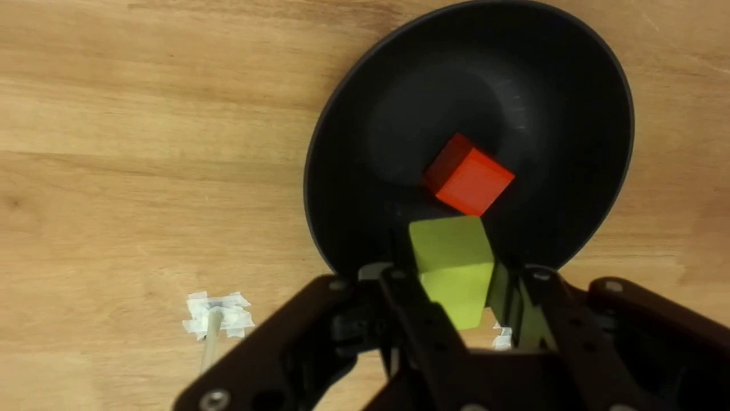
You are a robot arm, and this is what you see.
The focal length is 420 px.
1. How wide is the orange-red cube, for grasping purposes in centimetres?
4.4 cm
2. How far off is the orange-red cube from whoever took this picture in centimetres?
24.6 cm
